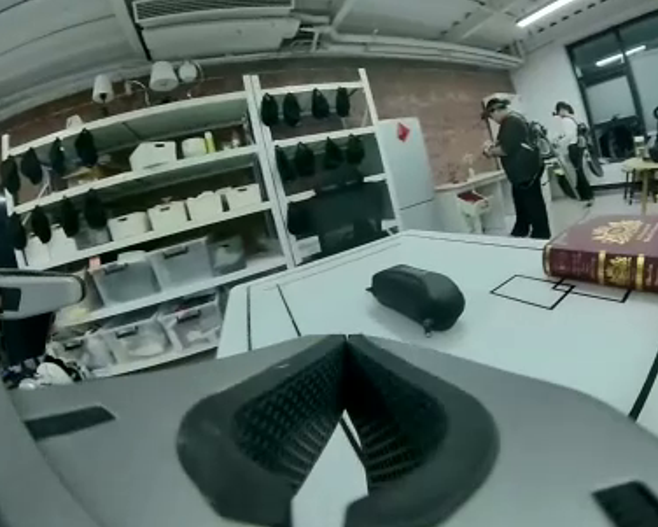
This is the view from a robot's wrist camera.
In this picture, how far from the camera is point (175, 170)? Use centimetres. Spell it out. One hundred seventy centimetres.
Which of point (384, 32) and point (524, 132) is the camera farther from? Point (384, 32).
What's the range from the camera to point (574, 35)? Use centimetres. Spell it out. Two hundred thirteen centimetres.
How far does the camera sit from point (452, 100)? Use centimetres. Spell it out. Three hundred nine centimetres.
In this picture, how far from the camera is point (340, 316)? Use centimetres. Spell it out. Forty-two centimetres.
